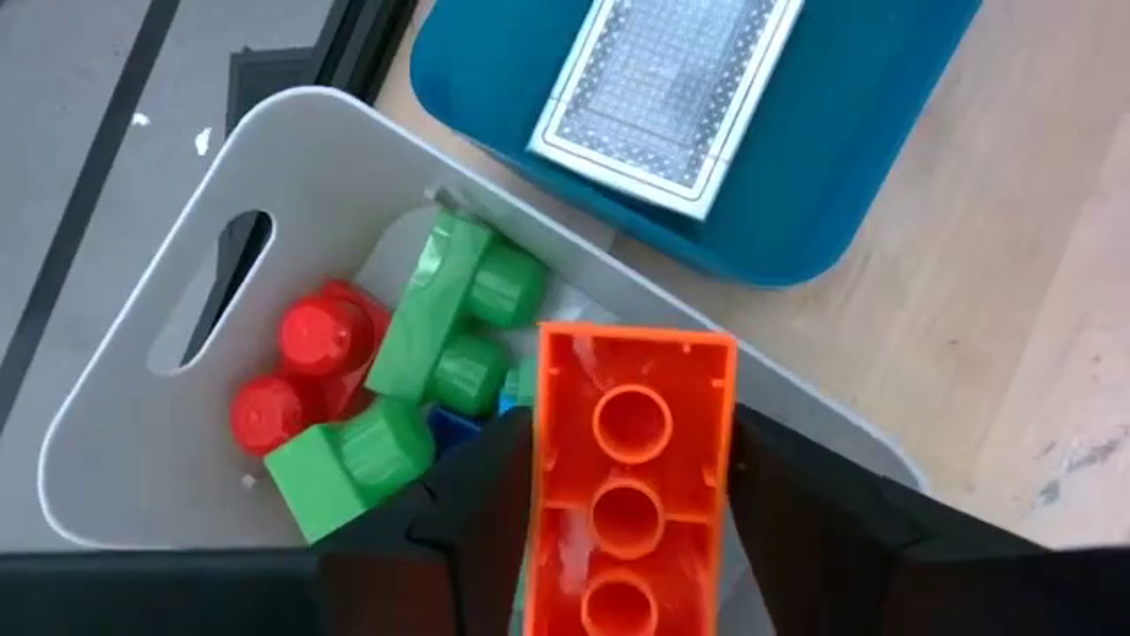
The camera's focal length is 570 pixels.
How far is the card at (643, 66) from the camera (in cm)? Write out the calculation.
Actual size ≈ 6.5 cm
Endpoints: (577, 36), (752, 116)
Size in pixels = √((752 - 577)² + (116 - 36)²) = 192 px
Depth = focal length × actual size / size in pixels = 570 × 6.5 / 192 = 19.3 cm
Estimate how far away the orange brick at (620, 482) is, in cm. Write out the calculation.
Actual size ≈ 3.0 cm
Endpoints: (535, 478), (724, 488)
Size in pixels = √((724 - 535)² + (488 - 478)²) = 189 px
Depth = focal length × actual size / size in pixels = 570 × 3.0 / 189 = 9.0 cm
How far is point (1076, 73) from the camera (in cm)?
18.8
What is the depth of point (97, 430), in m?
0.15
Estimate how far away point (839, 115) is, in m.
0.20
